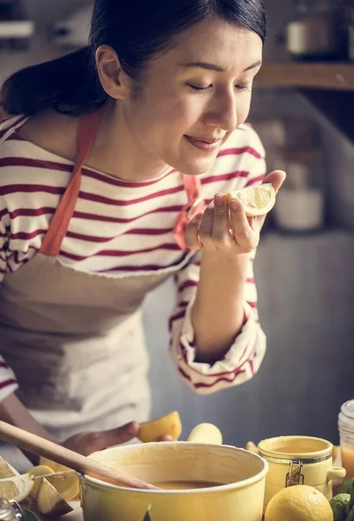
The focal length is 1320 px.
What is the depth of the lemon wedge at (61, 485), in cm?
138.9
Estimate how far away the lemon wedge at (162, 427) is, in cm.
153.2
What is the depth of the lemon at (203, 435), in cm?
145.9
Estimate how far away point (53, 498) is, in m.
1.328
